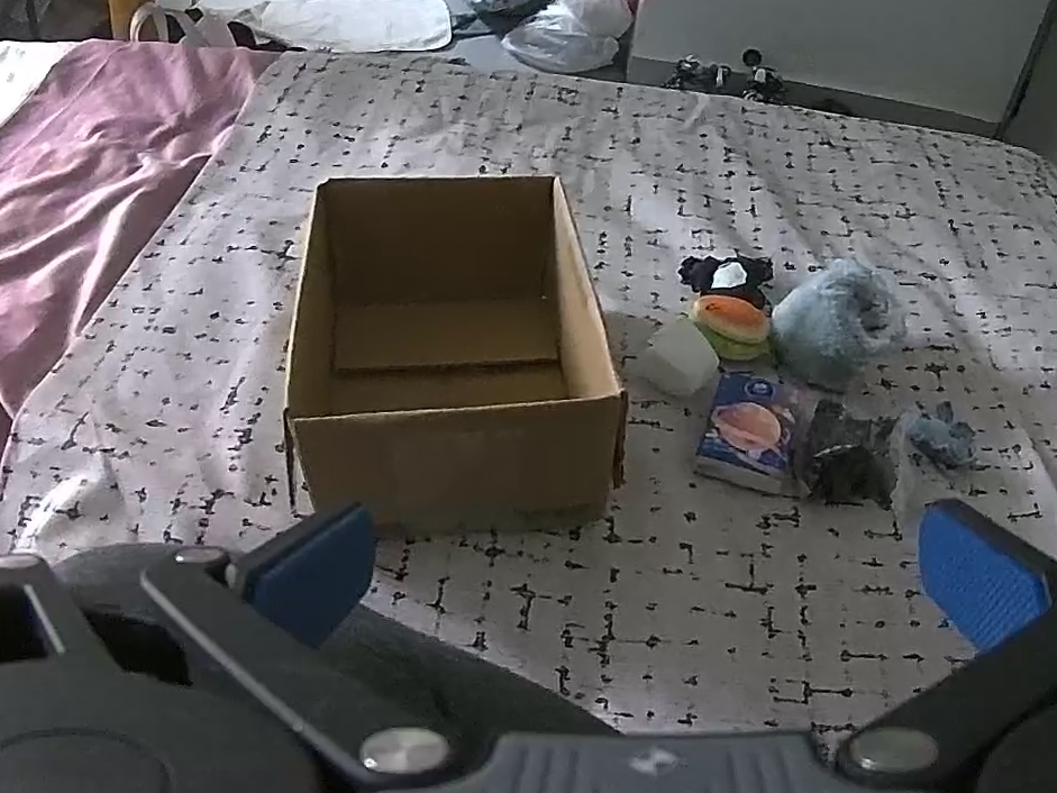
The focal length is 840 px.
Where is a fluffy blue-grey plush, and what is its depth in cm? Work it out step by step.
Location: (832, 324)
Opposite edges: (804, 283), (869, 362)
Size in pixels = √((869 - 804)² + (362 - 283)²) = 102 px
True size ≈ 6.4 cm
Distance = focal length · true size / size in pixels = 840 · 6.4 / 102 = 52.7 cm
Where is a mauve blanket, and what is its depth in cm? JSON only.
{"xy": [58, 172], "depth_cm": 57.4}
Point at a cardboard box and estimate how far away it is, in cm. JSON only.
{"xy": [452, 374], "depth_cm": 47.9}
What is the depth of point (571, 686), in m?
0.360
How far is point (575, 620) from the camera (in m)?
0.387
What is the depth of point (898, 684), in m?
0.386
